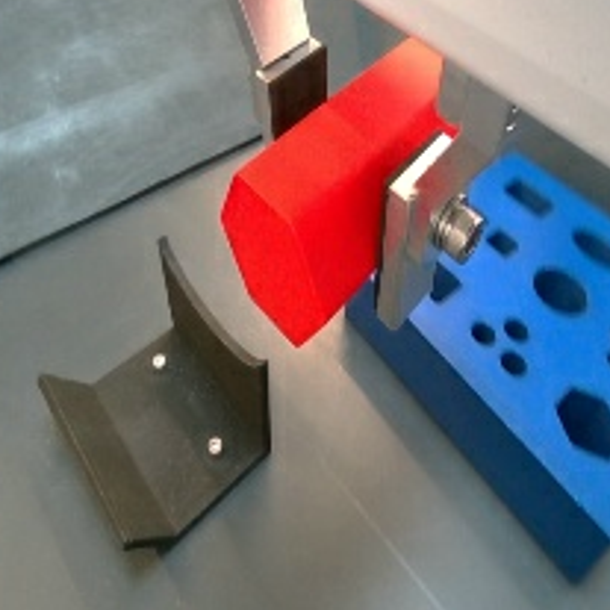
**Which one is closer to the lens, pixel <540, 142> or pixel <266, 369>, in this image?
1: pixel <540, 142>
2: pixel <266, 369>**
2

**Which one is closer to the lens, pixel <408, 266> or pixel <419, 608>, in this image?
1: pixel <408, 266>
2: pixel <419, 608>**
1

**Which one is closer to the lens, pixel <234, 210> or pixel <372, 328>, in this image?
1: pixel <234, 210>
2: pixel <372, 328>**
1

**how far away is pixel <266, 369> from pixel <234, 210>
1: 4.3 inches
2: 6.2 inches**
2

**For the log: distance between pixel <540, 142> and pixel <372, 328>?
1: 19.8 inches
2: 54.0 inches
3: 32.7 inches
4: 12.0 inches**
4

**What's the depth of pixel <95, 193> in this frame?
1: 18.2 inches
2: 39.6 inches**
1

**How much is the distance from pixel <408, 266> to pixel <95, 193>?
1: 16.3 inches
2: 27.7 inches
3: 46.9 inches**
1

